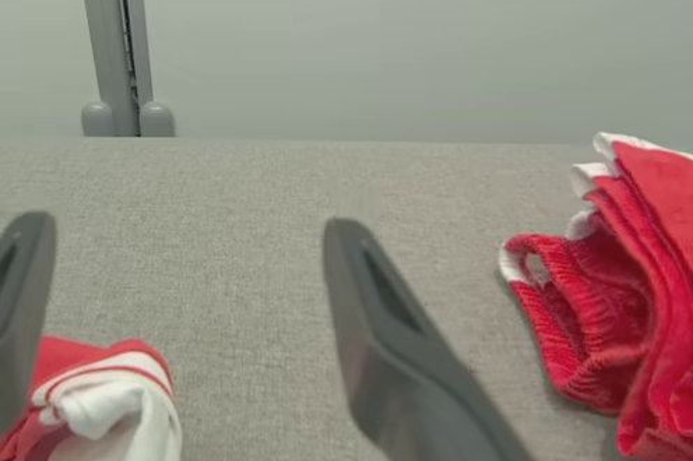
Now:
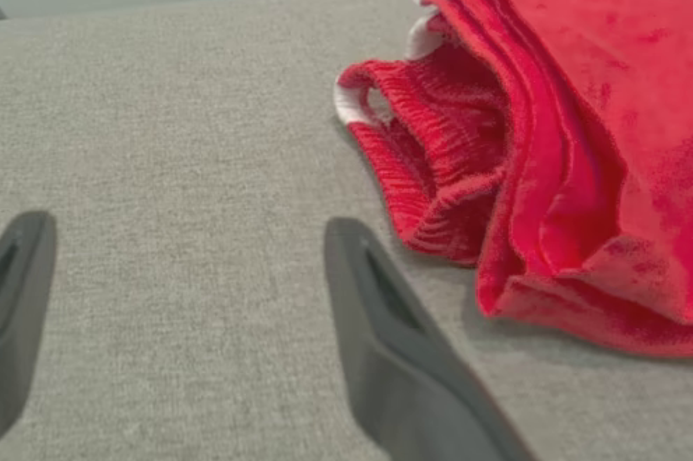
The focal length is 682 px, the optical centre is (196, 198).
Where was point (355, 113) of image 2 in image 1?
[516, 273]
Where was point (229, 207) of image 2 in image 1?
hidden
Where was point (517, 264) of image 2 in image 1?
[651, 420]
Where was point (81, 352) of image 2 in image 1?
[301, 431]
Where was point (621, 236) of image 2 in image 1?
out of view
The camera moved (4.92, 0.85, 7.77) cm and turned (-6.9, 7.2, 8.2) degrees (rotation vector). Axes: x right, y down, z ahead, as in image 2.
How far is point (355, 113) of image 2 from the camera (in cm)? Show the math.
Match in image 1: (516, 273)
Lens distortion: small
Corrected for the turn = (516, 273) rotated by (6.9, -7.2, -8.2) degrees = (418, 151)
Parallax in x = 418 - 355 = 63 px
Pixels from centre = 418 - 196 = 222 px
Depth = (focal length × move right - pixels from centre × move ahead) / parallax = (682 × 4.92 - 222 × 7.77) / 63 = (3355.44 - 1724.94) / 63 = 1630.5 / 63 = 25.9 cm
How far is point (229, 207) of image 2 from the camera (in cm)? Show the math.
Match in image 1: hidden, so can't triangulate
Depth ≈ 23.1 cm
